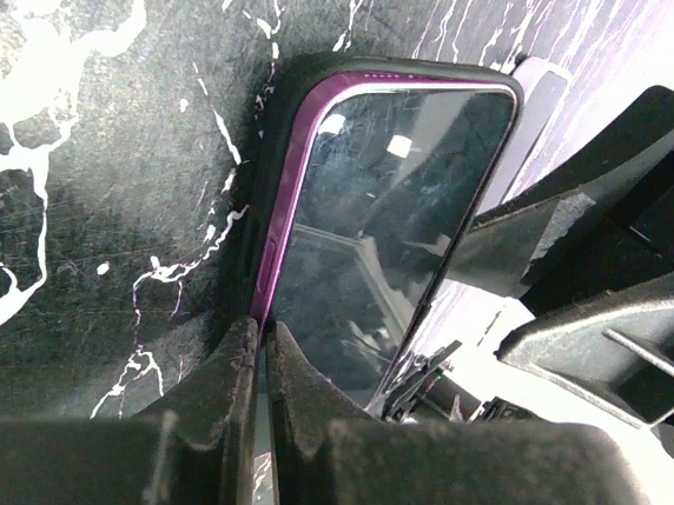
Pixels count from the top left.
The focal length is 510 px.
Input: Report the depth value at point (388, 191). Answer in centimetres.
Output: 14.1 cm.
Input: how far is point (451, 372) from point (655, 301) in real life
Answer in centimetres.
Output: 46.1 cm.
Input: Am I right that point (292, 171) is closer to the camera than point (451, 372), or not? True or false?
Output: True.
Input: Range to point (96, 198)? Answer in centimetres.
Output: 9.4 cm.
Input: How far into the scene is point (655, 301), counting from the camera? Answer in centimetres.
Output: 16.9 cm.
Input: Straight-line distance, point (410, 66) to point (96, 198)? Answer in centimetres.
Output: 8.0 cm.
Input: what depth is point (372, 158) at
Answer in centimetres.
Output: 12.8 cm.
